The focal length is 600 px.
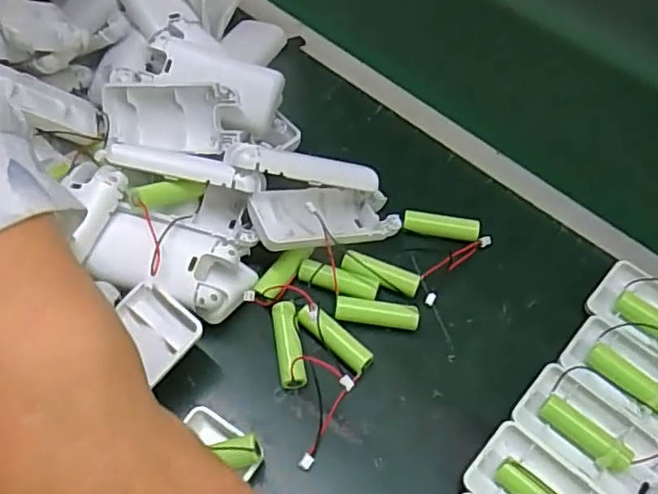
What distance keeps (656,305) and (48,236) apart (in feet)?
1.10

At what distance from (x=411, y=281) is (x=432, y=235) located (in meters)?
0.04

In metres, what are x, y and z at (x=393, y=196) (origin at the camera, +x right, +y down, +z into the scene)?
(0.044, -0.034, 0.404)

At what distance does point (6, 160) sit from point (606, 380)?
1.047 ft

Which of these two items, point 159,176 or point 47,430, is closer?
point 47,430

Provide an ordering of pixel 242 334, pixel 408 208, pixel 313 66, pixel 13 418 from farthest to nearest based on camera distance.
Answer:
pixel 313 66
pixel 408 208
pixel 242 334
pixel 13 418

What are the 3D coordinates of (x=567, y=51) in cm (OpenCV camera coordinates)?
(21.2, -17.4, 53.3)

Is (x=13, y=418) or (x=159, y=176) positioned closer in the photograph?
(x=13, y=418)

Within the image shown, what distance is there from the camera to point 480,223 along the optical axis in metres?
0.39

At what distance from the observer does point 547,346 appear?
0.35 meters

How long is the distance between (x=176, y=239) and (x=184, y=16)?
0.611ft

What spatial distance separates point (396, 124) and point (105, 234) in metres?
0.23

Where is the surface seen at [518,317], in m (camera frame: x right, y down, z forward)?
(0.117, 0.043, 0.369)

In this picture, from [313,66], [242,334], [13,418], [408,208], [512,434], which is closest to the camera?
[13,418]

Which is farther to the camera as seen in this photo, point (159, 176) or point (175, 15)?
point (175, 15)

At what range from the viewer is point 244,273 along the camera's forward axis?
1.189 feet

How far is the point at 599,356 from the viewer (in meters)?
0.35

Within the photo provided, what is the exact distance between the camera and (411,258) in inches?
15.53

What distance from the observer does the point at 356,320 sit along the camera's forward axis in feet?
1.17

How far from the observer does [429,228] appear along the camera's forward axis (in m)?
0.40

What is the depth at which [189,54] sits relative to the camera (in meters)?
0.41

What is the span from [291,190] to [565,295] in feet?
0.60

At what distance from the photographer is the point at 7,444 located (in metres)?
0.20
